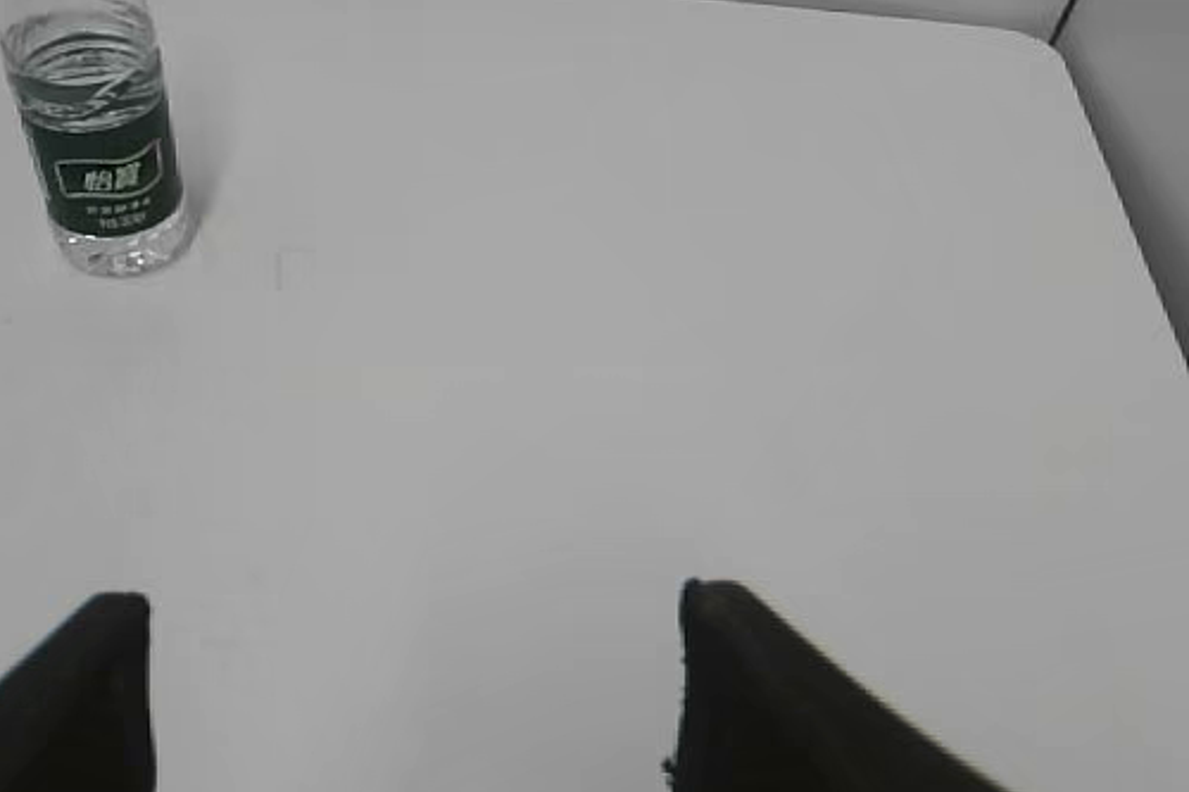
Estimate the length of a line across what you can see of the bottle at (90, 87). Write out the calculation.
Actual size ≈ 5.4 cm
Edges: (17, 102), (162, 74)
Apparent size = √((162 − 17)² + (102 − 74)²) = 148 px
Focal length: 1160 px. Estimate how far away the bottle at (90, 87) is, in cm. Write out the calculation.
Distance from the camera = focal length × actual size / apparent size = 1160 × 5.4 / 148 = 42.3 cm
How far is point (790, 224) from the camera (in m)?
0.543
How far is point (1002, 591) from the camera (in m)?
0.418
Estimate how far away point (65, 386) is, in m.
0.460
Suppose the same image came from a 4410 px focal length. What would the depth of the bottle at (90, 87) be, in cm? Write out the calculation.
Distance from the camera = focal length × actual size / apparent size = 4410 × 5.4 / 148 = 160.9 cm
